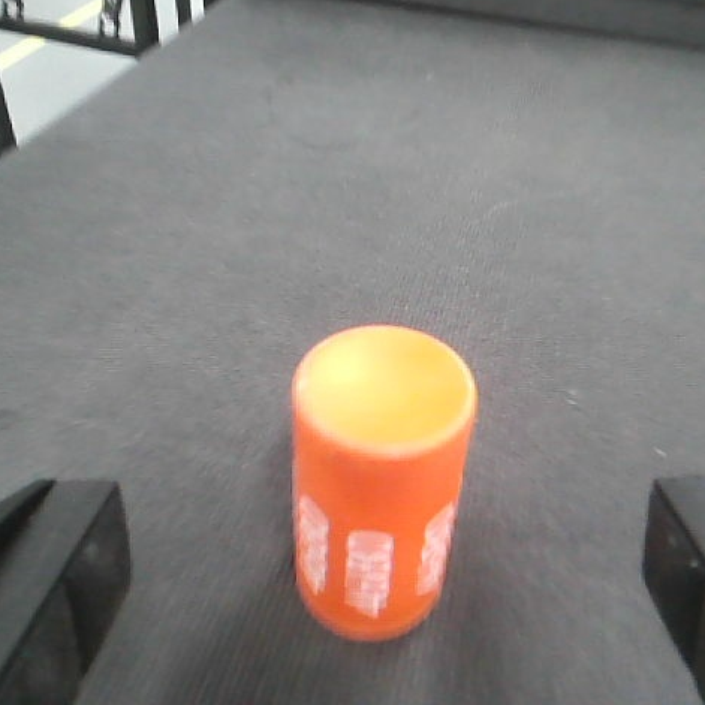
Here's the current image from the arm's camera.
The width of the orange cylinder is 0.040 meters.
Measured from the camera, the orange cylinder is 0.167 meters away.
